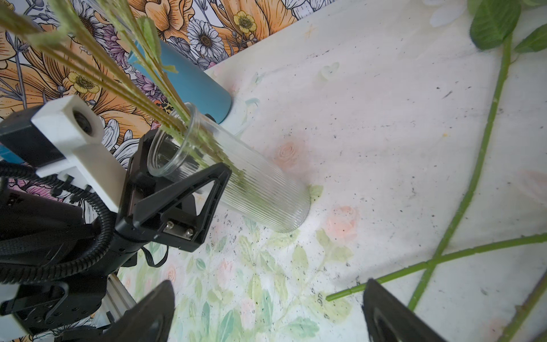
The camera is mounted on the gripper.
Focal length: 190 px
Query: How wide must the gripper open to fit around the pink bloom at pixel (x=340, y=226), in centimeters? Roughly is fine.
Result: Approximately 4 cm.
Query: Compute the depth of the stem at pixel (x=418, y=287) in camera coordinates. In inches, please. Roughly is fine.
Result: It's about 7 in away.
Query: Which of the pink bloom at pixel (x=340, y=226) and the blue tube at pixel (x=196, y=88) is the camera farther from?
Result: The blue tube is the more distant one.
